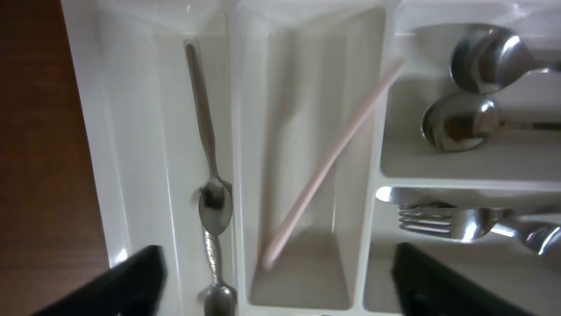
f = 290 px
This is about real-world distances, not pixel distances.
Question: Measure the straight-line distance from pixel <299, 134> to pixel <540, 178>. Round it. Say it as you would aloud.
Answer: fifteen centimetres

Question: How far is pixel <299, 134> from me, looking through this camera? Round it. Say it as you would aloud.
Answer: twenty-one centimetres

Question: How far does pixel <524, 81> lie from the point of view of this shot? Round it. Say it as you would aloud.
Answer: nineteen centimetres

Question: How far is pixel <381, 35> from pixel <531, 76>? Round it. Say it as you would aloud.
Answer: twelve centimetres

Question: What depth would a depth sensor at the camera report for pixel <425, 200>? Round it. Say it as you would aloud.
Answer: twenty-one centimetres

